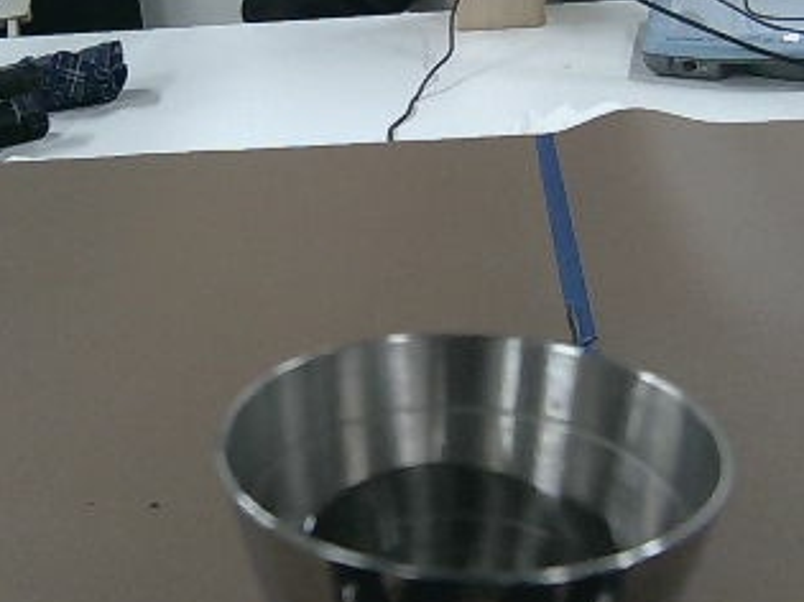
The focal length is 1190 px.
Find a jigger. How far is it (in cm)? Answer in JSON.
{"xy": [476, 531], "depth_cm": 13.5}
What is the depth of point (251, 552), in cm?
11.1
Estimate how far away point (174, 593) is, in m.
0.342
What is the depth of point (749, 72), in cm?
101.8
